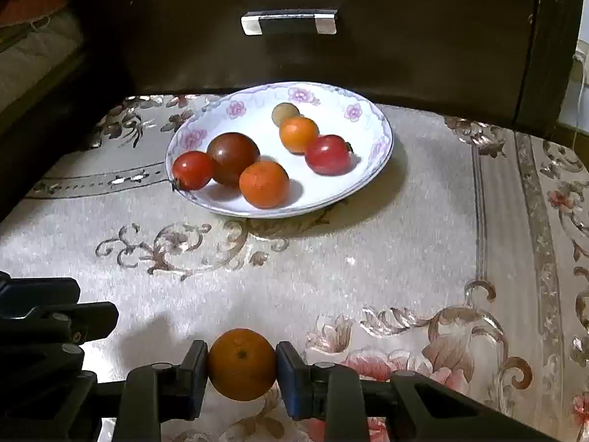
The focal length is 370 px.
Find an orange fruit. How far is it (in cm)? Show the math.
Location: (242, 364)
Endpoints: (242, 328), (242, 401)
Size in pixels = 401 − 328 = 73 px
Real size ≈ 2.8 cm
Distance from the camera = focal length × real size / size in pixels = 370 × 2.8 / 73 = 14.2 cm
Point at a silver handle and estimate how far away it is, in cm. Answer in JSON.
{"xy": [256, 22], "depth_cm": 28.7}
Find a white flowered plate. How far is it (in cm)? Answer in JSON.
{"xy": [345, 114], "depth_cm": 29.9}
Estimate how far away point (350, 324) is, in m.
0.201
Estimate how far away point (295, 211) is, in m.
0.220
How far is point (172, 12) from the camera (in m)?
0.320
